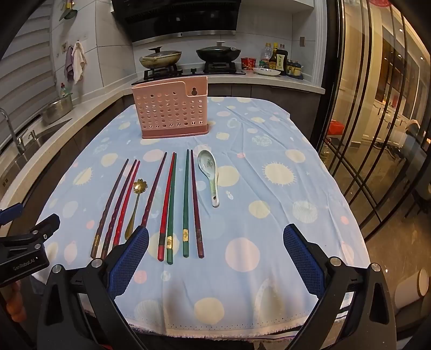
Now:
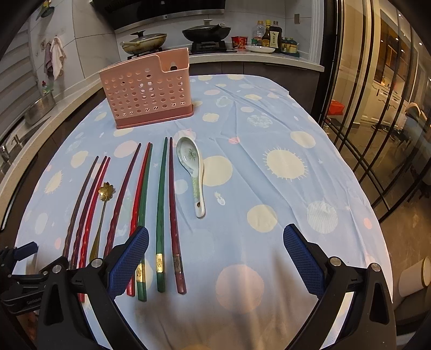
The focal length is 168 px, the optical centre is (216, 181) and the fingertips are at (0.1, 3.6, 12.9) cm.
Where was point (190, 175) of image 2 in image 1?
[207, 178]
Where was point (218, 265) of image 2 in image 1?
[227, 238]
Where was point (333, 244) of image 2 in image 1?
[313, 232]
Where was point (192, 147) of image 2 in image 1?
[210, 158]
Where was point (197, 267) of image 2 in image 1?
[212, 239]
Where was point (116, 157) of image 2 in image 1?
[145, 161]
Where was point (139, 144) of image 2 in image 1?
[165, 152]
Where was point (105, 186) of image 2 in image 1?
[139, 182]
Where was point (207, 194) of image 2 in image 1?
[221, 191]
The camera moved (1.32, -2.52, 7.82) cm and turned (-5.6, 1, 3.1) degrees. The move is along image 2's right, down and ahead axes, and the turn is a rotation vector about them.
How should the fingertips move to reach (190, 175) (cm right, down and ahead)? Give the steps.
Same point in image 1: (207, 178)
Lens distortion: too large to triangulate
Depth by eye ~ 22.1 cm
Right of the camera = (x - centre x) * depth / focal length = (190 - 216) * 22.1 / 168 = -3.4 cm
Down from the camera = (y - centre y) * depth / focal length = (175 - 181) * 22.1 / 168 = -0.8 cm
From the fingertips = (right, down, depth) - fingertips = (-3.4, -0.8, 22.1) - (0.1, 3.6, 12.9) = (-3.5, -4.4, 9.2) cm
Between the fingers? no
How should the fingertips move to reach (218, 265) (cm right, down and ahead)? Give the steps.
Same point in image 1: (227, 238)
Lens distortion: too large to triangulate
Depth by eye ~ 14.5 cm
Right of the camera ~ 0.2 cm
Down from the camera ~ 8.1 cm
From the fingertips = (right, down, depth) - fingertips = (0.2, 8.1, 14.5) - (0.1, 3.6, 12.9) = (0.1, 4.5, 1.6) cm
Between the fingers? no
